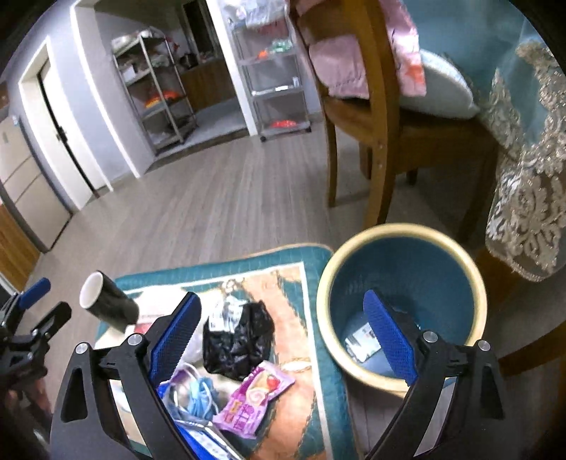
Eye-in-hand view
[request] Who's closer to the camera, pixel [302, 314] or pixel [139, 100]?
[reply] Pixel [302, 314]
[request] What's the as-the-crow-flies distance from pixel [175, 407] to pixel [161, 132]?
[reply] 253.6cm
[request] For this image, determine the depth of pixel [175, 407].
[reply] 18.9cm
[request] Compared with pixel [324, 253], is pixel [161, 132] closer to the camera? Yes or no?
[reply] No
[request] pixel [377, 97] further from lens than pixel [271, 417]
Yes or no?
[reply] Yes
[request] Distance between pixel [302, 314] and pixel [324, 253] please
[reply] 12.3cm
